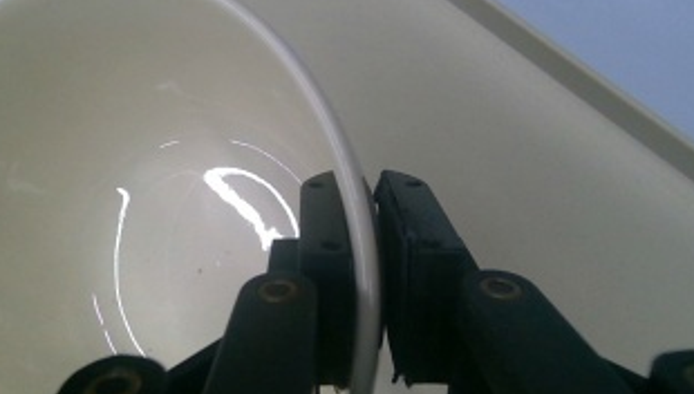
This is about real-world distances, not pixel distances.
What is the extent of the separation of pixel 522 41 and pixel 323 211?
0.169 metres

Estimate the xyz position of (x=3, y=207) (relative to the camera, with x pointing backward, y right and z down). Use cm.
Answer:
(-14.2, -10.5, 0.3)

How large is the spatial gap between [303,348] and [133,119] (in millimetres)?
106

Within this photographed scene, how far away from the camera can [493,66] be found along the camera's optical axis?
0.728ft

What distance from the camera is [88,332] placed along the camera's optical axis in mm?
154

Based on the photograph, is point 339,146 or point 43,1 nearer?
point 339,146

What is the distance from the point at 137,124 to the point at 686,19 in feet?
0.723

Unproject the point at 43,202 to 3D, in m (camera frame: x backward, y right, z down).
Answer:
(-0.148, -0.096, 0.002)

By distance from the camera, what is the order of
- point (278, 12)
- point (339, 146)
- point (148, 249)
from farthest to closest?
point (278, 12)
point (148, 249)
point (339, 146)

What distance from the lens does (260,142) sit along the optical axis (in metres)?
0.133

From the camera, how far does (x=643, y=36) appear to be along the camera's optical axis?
21.1 cm

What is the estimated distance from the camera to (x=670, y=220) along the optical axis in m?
0.197

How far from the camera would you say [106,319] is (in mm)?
155

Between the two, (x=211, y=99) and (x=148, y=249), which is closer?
(x=211, y=99)

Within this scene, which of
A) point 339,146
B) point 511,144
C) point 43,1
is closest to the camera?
point 339,146

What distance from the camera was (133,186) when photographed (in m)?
0.149

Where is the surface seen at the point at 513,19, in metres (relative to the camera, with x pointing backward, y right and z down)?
(-0.210, 0.072, -0.077)

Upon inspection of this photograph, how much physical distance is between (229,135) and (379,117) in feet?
0.366

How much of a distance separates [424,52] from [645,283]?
5.28 inches

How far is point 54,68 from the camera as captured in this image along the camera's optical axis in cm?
12.1

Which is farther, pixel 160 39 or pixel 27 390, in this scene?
pixel 27 390

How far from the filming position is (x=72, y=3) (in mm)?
104

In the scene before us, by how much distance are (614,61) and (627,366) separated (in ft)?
0.409
